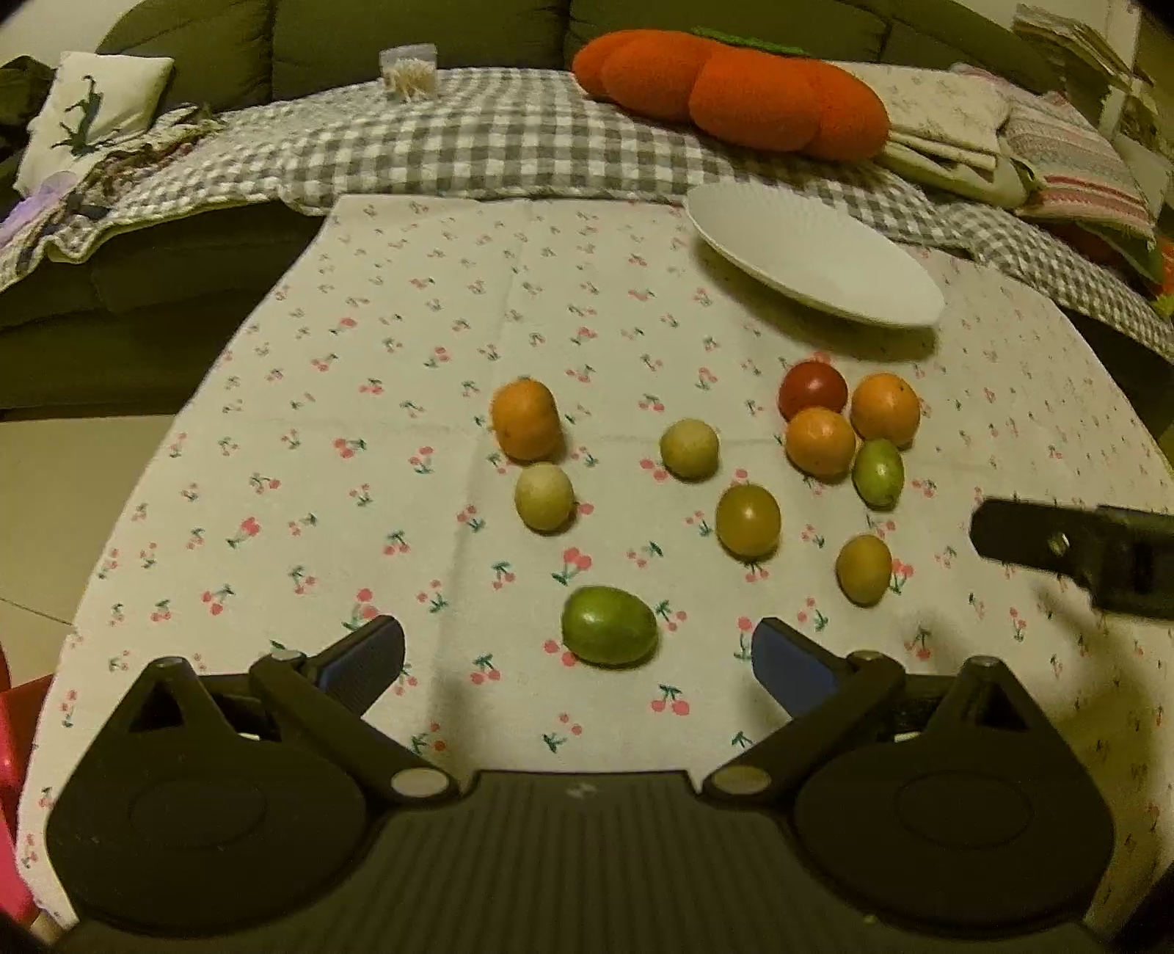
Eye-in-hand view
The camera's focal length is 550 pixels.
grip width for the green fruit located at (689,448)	1.1 in
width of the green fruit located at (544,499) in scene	1.0 in
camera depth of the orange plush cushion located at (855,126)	15.9 in
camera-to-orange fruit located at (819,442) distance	9.4 in
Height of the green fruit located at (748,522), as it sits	0.8 in
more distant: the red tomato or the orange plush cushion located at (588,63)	The orange plush cushion
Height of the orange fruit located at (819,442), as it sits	1.1 in
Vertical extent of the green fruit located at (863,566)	0.8 in
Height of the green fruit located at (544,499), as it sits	0.7 in
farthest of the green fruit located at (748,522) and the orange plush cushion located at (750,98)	The orange plush cushion
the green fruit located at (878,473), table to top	0.8 in
